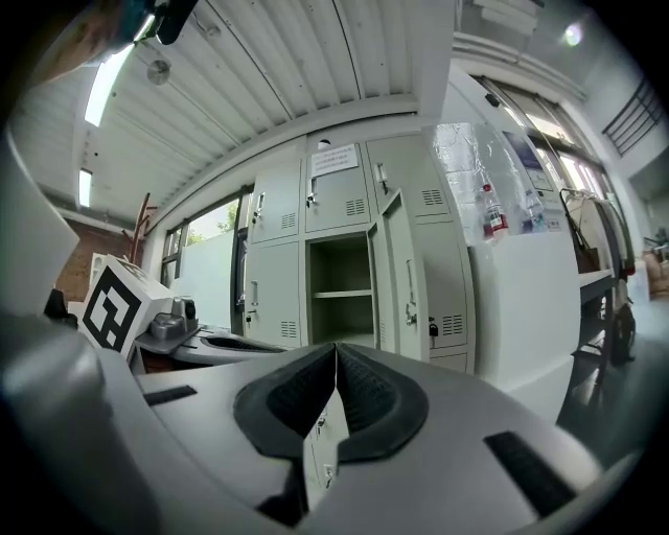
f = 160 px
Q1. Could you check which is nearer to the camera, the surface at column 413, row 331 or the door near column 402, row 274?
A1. The surface at column 413, row 331

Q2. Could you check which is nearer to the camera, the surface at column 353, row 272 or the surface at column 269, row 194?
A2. The surface at column 269, row 194

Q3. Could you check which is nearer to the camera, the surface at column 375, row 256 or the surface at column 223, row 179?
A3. The surface at column 375, row 256

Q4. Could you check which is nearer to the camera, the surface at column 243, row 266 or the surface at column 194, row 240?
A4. The surface at column 243, row 266

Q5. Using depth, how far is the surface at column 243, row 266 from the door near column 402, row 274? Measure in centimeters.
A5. 177.8 cm

